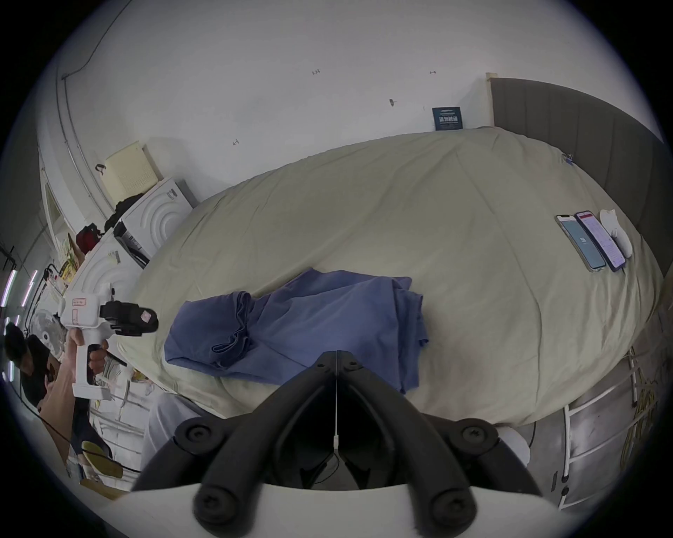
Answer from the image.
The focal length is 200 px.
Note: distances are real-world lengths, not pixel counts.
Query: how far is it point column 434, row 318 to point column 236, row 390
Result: 282 millimeters
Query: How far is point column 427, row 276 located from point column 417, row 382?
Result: 146 millimeters
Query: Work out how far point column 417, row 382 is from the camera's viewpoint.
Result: 174 millimeters
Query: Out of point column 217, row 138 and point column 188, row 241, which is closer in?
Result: point column 188, row 241
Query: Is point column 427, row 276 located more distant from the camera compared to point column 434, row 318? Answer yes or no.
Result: yes
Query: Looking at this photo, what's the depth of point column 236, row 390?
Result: 223 millimeters
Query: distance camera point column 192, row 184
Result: 1255 millimeters
